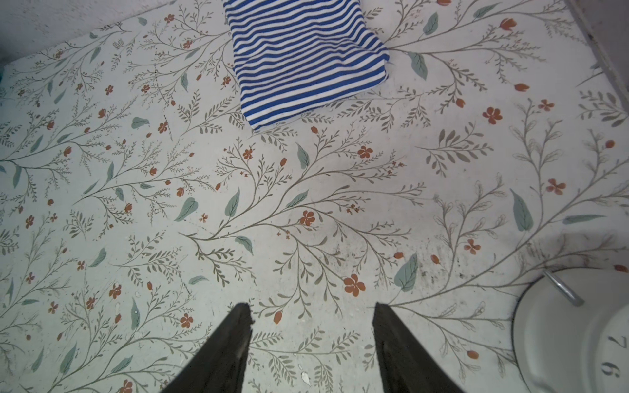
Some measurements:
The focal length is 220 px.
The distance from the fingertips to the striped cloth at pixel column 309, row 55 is 0.260 meters.
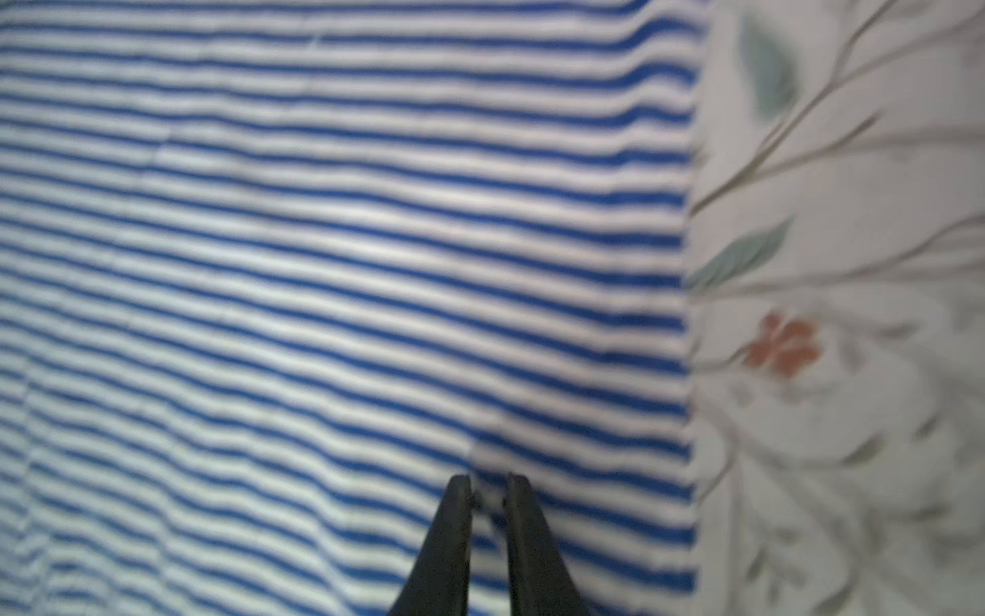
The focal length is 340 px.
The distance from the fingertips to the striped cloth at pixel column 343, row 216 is 0.089 meters.
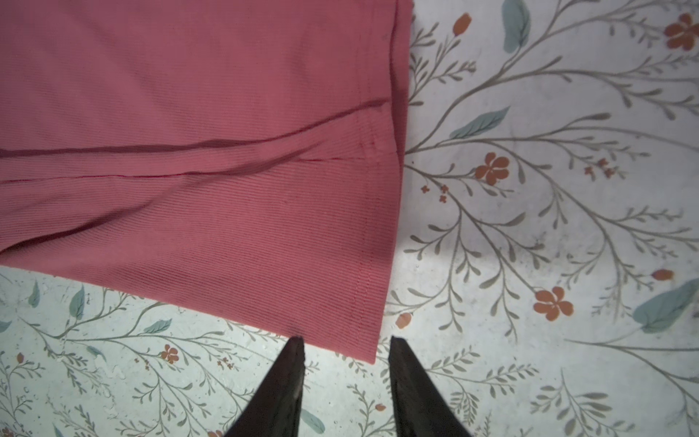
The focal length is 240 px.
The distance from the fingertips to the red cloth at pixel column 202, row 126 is 0.144 meters.
